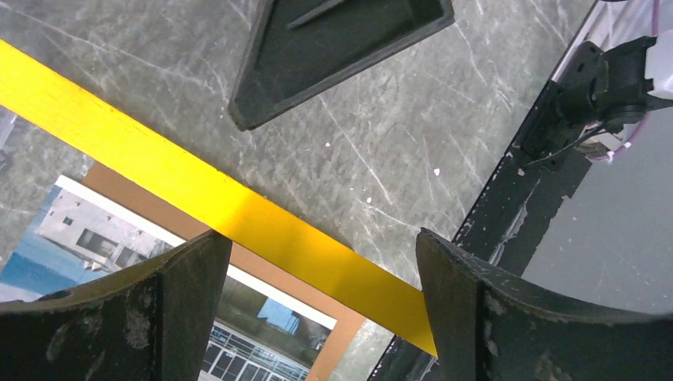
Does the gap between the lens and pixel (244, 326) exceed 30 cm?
yes
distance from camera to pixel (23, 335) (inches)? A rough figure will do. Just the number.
2
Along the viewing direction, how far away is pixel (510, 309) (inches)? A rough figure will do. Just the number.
3
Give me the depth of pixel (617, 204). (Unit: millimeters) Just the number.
526
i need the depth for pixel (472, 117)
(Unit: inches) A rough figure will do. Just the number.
20
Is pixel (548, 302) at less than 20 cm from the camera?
yes
